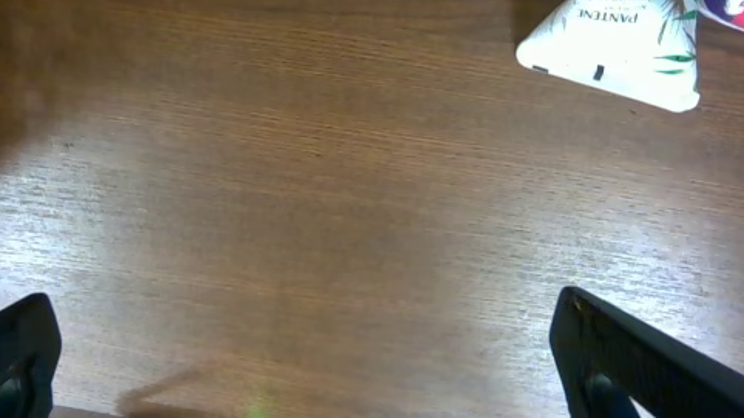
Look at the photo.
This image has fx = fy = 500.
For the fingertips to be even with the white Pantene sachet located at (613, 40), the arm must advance 5.2 in.
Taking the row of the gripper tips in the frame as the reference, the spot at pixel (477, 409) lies below it.
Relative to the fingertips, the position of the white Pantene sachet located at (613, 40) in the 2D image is higher.
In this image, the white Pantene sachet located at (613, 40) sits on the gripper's right.
